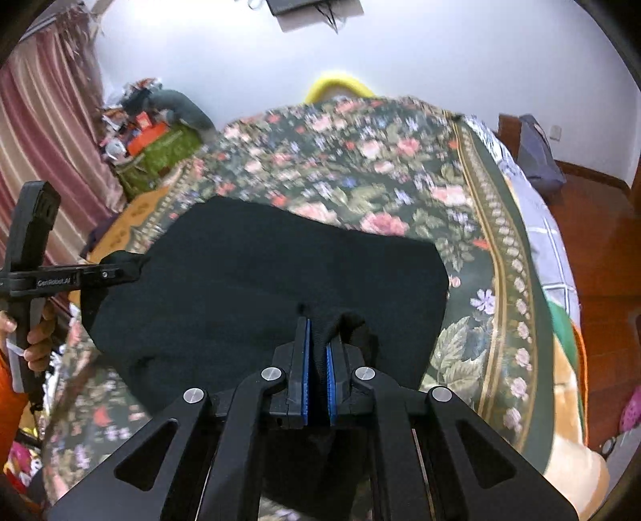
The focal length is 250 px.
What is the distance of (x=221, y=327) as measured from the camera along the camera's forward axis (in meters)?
0.152

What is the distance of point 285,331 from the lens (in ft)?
0.456

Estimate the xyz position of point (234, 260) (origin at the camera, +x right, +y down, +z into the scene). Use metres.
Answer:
(-0.063, -0.005, 0.193)

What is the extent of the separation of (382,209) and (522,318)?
0.153m

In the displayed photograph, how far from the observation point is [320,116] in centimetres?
51.4

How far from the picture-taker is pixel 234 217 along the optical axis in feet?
0.787

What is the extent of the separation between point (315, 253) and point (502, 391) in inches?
6.01

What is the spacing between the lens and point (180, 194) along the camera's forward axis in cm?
54.3

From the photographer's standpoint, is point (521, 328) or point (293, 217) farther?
point (293, 217)

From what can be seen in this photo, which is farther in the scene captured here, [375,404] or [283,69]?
[283,69]

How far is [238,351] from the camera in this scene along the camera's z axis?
139 millimetres

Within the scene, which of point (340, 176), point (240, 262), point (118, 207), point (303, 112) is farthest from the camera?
point (118, 207)

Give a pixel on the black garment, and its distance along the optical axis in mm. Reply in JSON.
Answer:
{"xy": [272, 289], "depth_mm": 161}

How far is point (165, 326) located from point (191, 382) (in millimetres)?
53

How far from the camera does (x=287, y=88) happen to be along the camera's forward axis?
43.01 inches

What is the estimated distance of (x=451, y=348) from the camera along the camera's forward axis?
12.7cm

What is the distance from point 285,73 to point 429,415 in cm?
144.5

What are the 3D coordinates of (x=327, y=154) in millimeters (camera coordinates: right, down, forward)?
(29, -224, 462)
